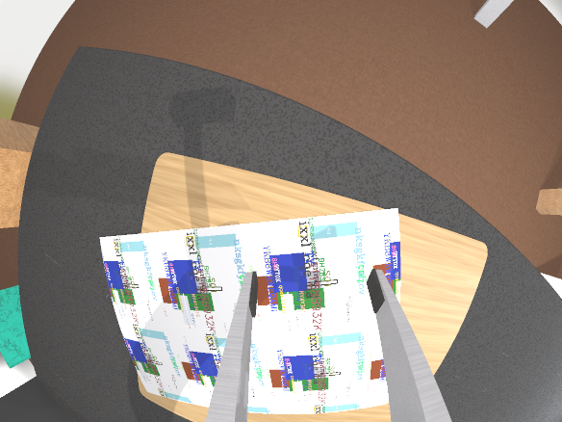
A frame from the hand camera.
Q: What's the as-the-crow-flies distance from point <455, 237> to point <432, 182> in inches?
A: About 2.1 inches.
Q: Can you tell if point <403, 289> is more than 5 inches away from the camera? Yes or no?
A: Yes.
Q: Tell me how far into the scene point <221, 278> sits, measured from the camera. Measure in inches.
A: About 7.2 inches.
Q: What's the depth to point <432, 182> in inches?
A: About 6.4 inches.
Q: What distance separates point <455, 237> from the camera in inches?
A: About 6.3 inches.
